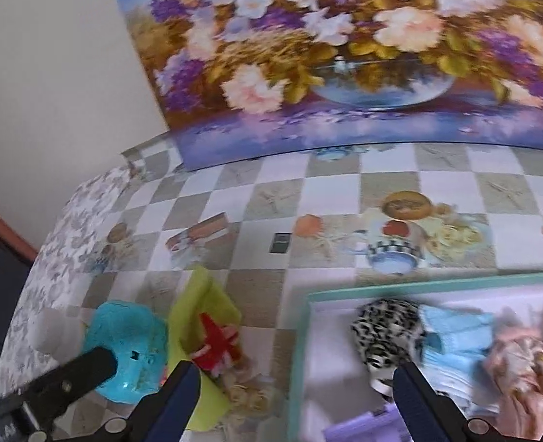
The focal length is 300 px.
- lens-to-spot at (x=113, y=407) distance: 25.9 cm
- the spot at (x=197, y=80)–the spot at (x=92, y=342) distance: 33.8 cm
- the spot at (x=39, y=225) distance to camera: 100.9 cm
